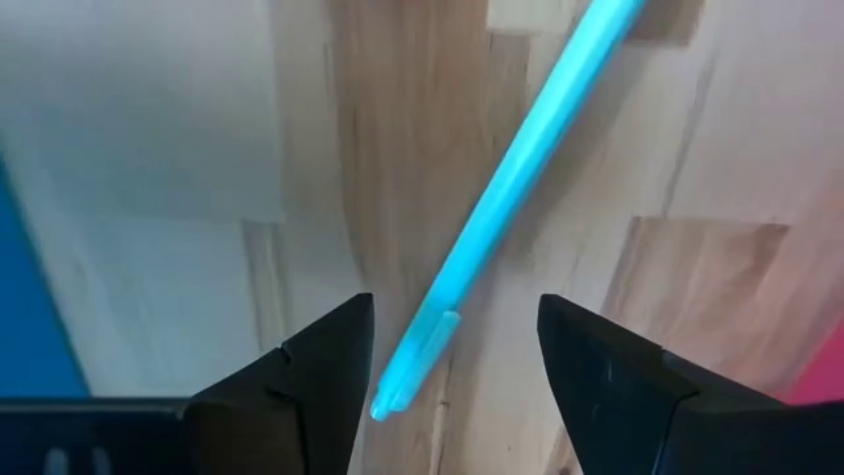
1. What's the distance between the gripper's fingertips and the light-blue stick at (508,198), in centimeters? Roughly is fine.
3
